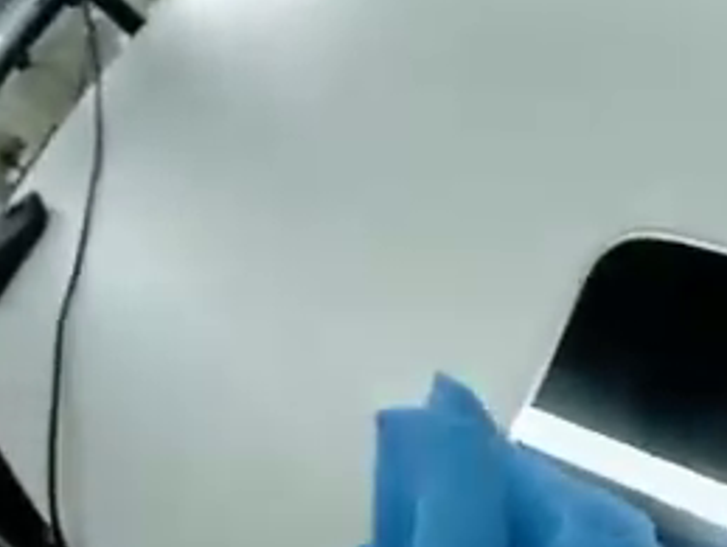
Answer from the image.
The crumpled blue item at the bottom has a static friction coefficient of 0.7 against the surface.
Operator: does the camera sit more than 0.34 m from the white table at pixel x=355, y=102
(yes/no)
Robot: no
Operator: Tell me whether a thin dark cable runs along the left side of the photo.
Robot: Yes, a thin dark cable runs down the left side.
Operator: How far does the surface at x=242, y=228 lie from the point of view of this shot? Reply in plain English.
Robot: The camera is 0.253 m from the surface at x=242, y=228.
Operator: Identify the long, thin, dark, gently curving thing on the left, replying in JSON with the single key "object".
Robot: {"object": "cable"}
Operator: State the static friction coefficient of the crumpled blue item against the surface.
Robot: Its static friction coefficient against the surface is 0.7.
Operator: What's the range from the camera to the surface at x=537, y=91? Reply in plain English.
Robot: The camera is 0.213 m from the surface at x=537, y=91.
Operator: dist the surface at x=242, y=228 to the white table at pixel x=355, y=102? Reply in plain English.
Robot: My estimate is 0.076 m.
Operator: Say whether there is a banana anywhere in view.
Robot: No, there is no banana in view.
